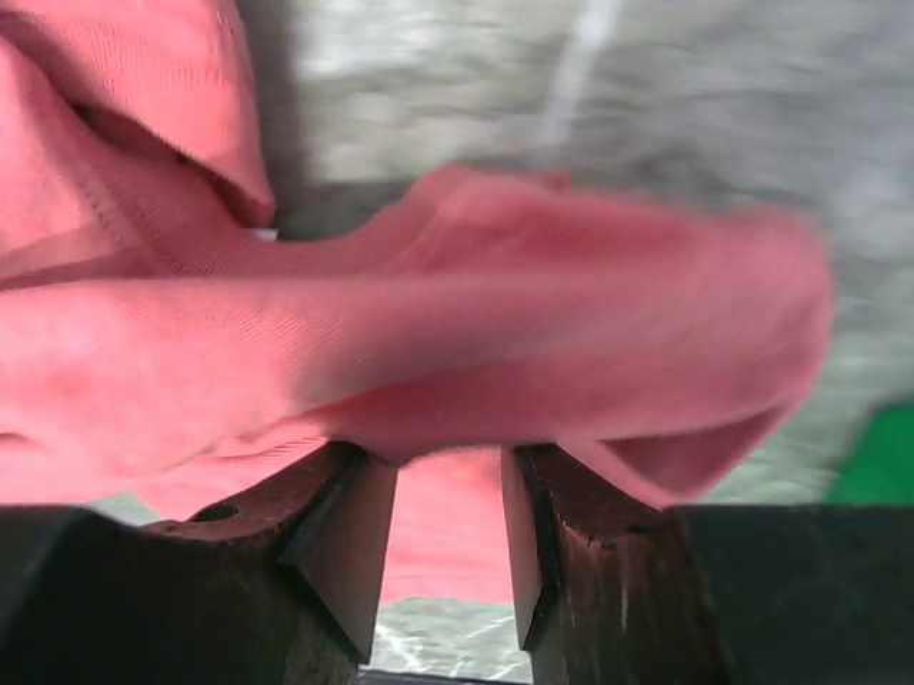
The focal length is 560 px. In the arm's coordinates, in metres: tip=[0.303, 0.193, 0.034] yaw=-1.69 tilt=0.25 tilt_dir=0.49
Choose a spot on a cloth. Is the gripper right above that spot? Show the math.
Cloth: at (182, 353)
Where the gripper would land: (461, 357)
Offset right in the picture ≈ -0.049 m
Offset up in the picture ≈ 0.035 m
Picture right, in the arm's axes = (cos(yaw), sin(yaw)) = (cos(-1.69), sin(-1.69)) = (-0.119, -0.993)
Picture up, in the arm's axes = (-sin(yaw), cos(yaw)) = (0.993, -0.119)
Move = offset right × picture right + offset up × picture up = -0.049 × (-0.119, -0.993) + 0.035 × (0.993, -0.119) = (0.041, 0.044) m
Goal = tip + move = (0.303, 0.193) + (0.041, 0.044) = (0.344, 0.237) m
Length of the move = √(0.041² + 0.044²) = 0.060 m
Lined up (within 0.02 m)? 0.060 ≥ 0.02, so no
